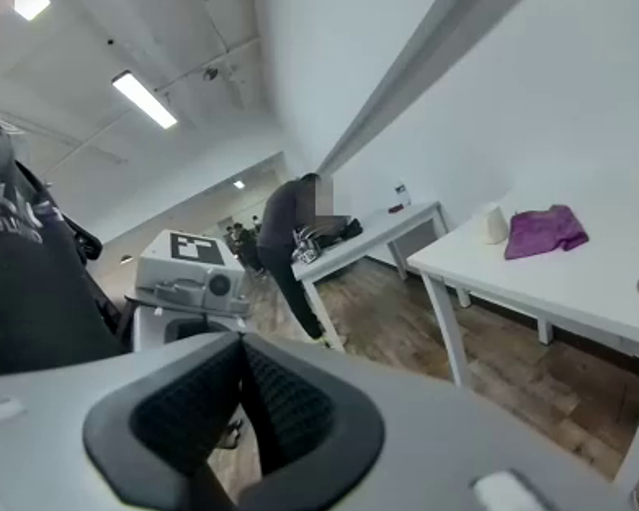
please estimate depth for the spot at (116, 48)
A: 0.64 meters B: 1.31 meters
B
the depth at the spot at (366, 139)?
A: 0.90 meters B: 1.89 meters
B
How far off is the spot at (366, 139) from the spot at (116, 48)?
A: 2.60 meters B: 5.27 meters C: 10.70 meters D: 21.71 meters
A
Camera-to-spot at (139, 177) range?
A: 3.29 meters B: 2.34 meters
A
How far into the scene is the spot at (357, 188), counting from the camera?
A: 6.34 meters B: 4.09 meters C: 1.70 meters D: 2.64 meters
D
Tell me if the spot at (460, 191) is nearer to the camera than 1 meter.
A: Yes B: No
B
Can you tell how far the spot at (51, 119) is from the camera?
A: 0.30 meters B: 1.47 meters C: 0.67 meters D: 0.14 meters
B
